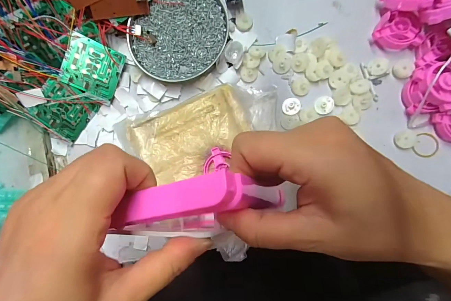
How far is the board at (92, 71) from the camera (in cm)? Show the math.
Opposite edges: (64, 55), (119, 81)
True size ≈ 8.4 cm
Size in the image = √((119 - 64)² + (81 - 55)²) = 61 px
Focal length ≈ 250 px
Distance = focal length · true size / size in the image = 250 · 8.4 / 61 = 34.4 cm
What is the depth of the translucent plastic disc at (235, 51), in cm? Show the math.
Opposite edges: (233, 40), (233, 66)
True size ≈ 3.5 cm
Size in the image = 66 - 40 = 26 px
Distance = focal length · true size / size in the image = 250 · 3.5 / 26 = 33.7 cm
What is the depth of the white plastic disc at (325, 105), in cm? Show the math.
Opposite edges: (313, 105), (334, 105)
True size ≈ 2.7 cm
Size in the image = 334 - 313 = 21 px
Distance = focal length · true size / size in the image = 250 · 2.7 / 21 = 32.1 cm
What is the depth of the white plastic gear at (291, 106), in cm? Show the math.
Opposite edges: (281, 106), (301, 106)
True size ≈ 2.6 cm
Size in the image = 301 - 281 = 20 px
Distance = focal length · true size / size in the image = 250 · 2.6 / 20 = 32.5 cm
